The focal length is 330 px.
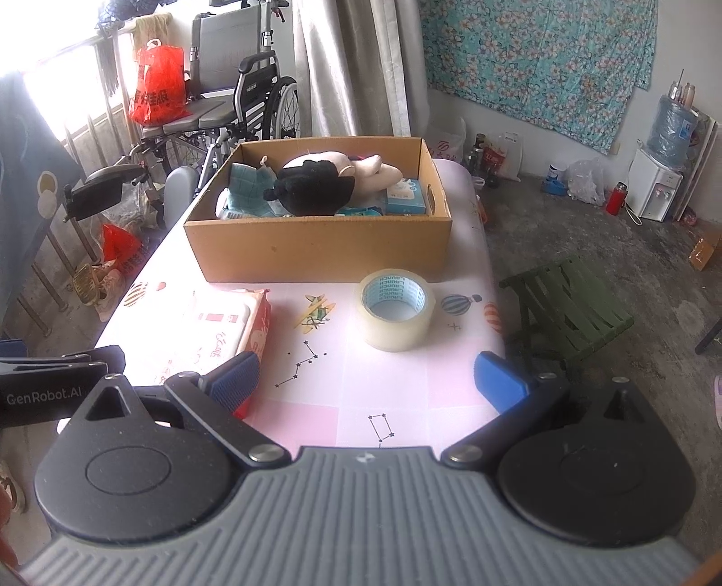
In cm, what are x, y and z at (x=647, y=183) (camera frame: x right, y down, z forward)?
(165.5, -53.9, 140.1)

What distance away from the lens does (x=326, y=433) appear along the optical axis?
0.346 metres

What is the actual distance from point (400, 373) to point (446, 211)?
226 millimetres

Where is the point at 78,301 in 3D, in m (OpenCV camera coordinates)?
(-1.269, 0.115, 1.101)

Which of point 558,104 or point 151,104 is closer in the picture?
point 151,104

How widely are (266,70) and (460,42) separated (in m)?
0.912

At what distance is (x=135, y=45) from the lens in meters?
1.193

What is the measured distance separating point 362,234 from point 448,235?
0.116 m

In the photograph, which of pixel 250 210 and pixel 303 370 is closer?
pixel 303 370

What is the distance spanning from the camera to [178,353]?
1.175 ft

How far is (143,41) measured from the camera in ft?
4.016

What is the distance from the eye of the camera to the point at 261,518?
4.0 cm

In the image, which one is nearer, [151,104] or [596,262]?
[151,104]

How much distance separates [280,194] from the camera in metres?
0.544

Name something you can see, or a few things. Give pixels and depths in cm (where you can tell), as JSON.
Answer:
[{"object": "green stool", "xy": [569, 311], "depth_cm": 70.7}, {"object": "water dispenser", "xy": [654, 180]}, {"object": "tape roll", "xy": [397, 311]}]

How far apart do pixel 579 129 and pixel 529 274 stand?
1334 mm

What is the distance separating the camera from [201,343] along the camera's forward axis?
1.206 ft

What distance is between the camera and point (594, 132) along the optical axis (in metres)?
1.466
